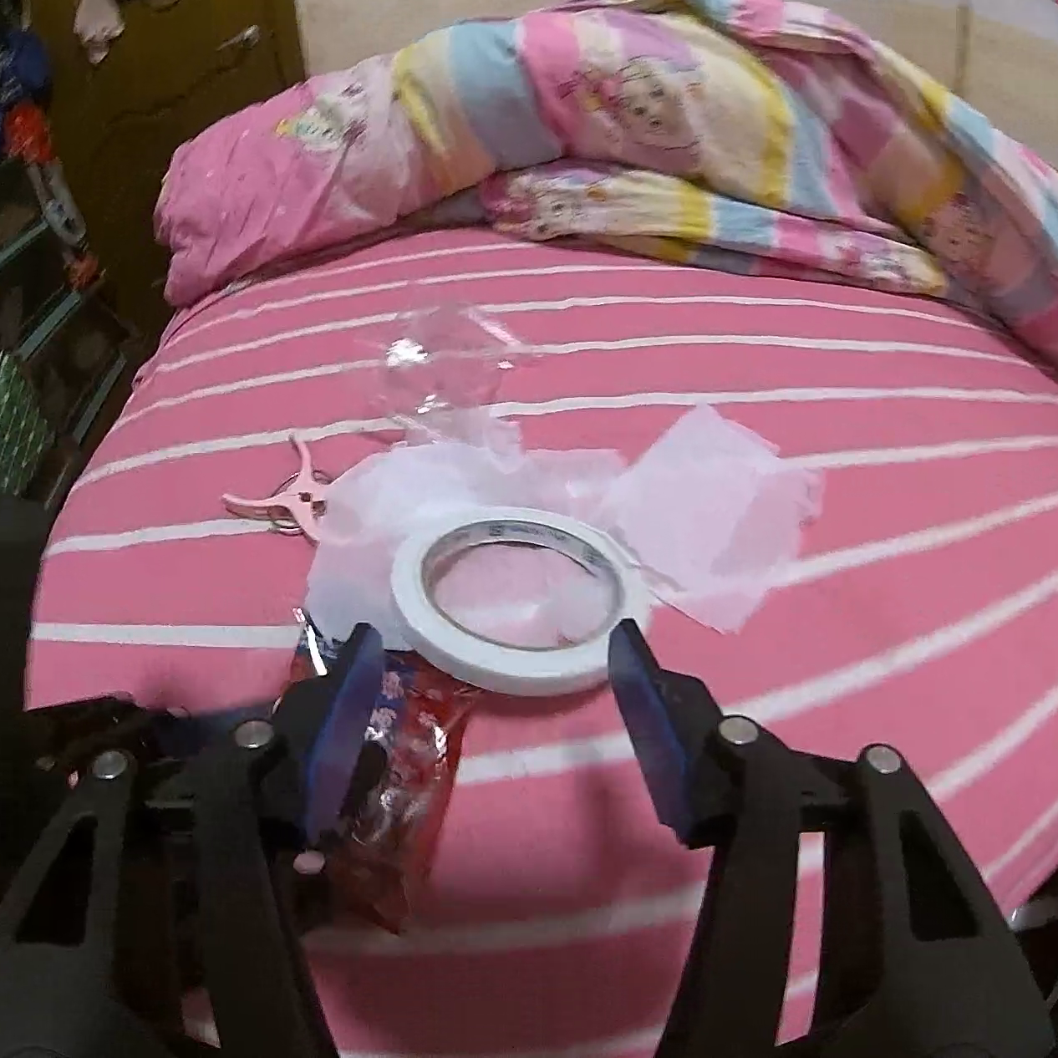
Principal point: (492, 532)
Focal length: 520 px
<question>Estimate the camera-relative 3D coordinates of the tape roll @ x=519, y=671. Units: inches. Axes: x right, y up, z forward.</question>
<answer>(0.3, -2.2, 6.9)</answer>
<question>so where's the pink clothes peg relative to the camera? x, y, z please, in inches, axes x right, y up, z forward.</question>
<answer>(-4.0, 0.1, 9.8)</answer>
